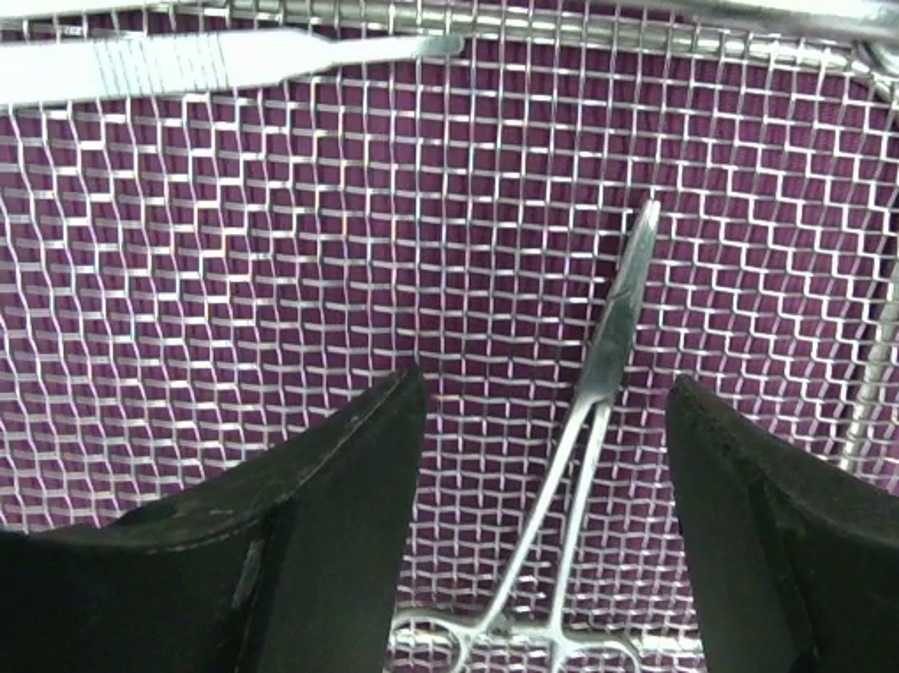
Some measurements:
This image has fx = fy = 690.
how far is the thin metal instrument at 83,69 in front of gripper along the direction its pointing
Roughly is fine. 3 cm
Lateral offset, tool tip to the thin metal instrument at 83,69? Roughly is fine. Left 8 cm
